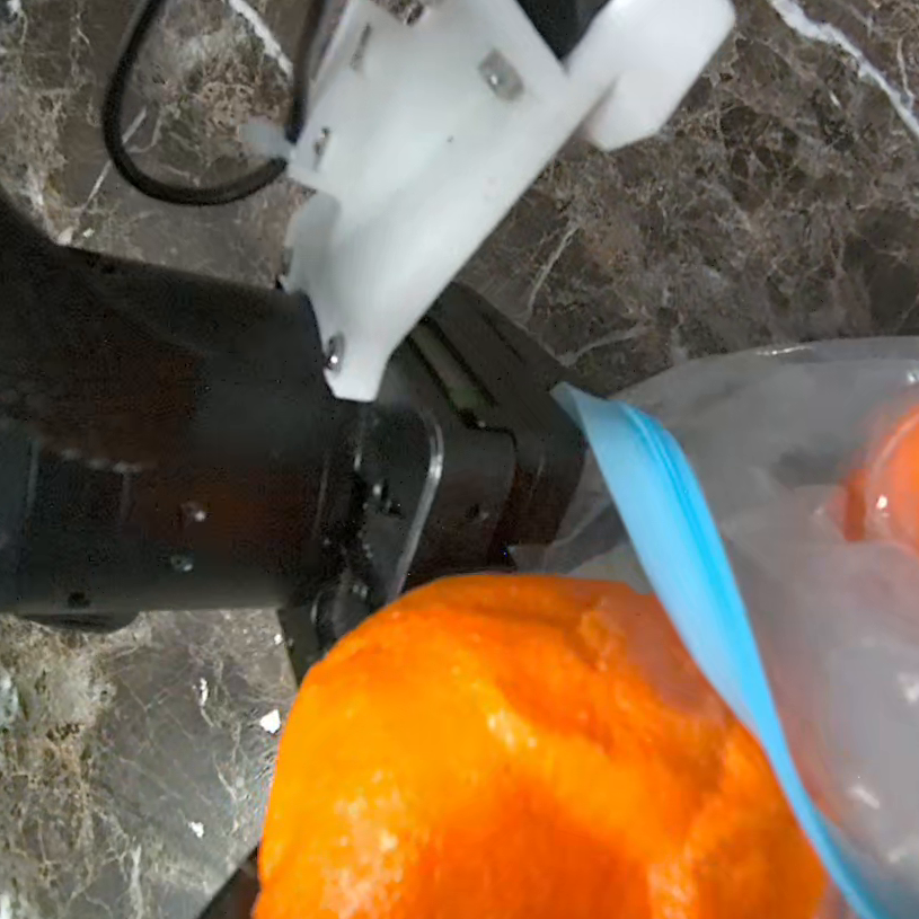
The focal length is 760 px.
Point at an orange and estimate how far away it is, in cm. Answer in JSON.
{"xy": [544, 884], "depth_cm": 7.9}
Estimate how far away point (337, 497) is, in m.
0.130
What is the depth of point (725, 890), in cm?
8.0
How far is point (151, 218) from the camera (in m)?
0.295
